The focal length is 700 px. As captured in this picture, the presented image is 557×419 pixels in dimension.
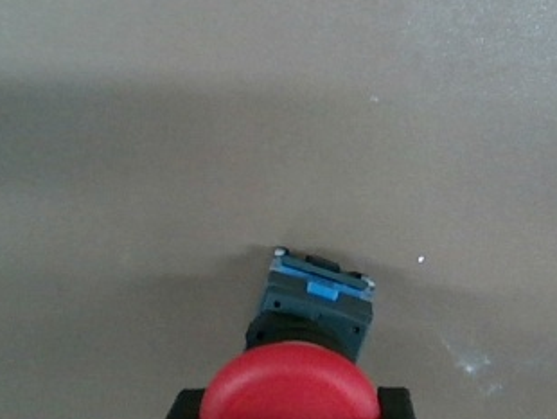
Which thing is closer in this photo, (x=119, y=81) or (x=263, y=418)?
(x=263, y=418)

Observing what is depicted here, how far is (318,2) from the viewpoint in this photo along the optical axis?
7.71 inches

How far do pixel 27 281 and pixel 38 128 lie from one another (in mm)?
47

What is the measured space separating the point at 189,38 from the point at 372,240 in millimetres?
80

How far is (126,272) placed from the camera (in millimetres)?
217

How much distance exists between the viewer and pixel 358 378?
14.1cm

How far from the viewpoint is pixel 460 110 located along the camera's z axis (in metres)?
0.201

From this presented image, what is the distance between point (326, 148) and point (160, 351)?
81 mm

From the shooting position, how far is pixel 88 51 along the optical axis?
0.202m

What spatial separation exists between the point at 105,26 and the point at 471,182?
0.116 m

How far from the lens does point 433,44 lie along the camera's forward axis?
0.646 feet

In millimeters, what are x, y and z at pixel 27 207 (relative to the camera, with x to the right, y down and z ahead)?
(-74, -1, 214)

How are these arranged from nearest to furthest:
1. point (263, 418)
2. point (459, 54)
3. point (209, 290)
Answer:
point (263, 418)
point (459, 54)
point (209, 290)

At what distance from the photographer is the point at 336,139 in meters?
0.205

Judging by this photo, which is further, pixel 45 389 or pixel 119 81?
pixel 45 389

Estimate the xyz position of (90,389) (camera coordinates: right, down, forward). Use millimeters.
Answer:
(-58, 56, 227)

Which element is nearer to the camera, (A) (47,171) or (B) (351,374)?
(B) (351,374)

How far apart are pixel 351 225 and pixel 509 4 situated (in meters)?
0.080

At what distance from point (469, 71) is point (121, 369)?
14.0 cm

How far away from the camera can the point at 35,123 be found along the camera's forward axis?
8.19 inches

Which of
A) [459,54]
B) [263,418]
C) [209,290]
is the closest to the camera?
[263,418]

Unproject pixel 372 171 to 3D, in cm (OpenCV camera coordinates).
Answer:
(2.8, -1.1, 20.6)

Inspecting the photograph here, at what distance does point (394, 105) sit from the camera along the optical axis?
201 millimetres
